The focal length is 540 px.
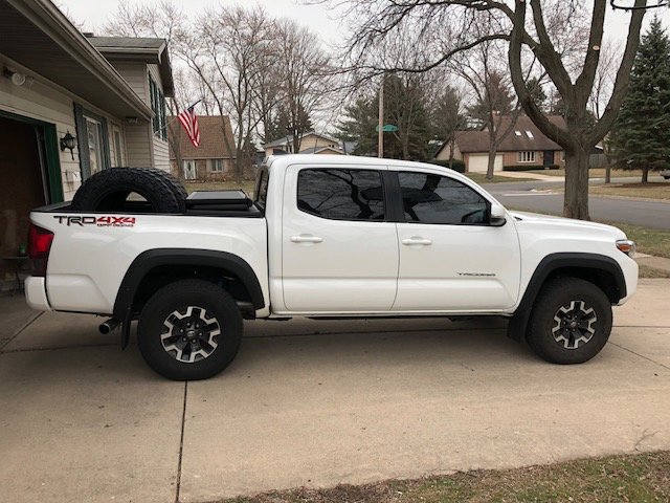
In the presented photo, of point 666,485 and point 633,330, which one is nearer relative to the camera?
point 666,485

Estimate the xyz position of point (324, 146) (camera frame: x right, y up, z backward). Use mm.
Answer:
(-1389, 13297, -68250)

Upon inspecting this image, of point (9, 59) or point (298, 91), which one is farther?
point (298, 91)

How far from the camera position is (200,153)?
176 feet

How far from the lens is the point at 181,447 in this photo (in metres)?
3.34

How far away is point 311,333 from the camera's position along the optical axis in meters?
5.64

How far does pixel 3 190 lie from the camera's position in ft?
25.2

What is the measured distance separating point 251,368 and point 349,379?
2.82 ft

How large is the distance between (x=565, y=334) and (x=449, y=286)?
3.83 feet

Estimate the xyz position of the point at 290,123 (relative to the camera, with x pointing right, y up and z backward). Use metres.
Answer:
(-3.79, 10.92, -45.97)

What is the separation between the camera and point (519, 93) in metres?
13.1

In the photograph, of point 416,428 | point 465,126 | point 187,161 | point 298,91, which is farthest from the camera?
point 465,126

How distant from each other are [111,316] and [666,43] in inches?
1422

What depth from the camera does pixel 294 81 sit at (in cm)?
4109

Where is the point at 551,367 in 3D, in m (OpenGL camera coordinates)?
(1.90, -1.02, -4.74)

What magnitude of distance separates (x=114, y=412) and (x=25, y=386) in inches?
38.1

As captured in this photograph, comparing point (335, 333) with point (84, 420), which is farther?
point (335, 333)

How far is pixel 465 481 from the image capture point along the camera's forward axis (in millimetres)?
3025

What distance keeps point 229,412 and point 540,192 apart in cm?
3321

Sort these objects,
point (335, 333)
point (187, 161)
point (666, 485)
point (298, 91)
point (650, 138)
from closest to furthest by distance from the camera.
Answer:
point (666, 485) → point (335, 333) → point (650, 138) → point (298, 91) → point (187, 161)

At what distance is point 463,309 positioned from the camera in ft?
15.3

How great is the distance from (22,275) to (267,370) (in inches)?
191

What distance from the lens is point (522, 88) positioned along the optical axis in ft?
43.1
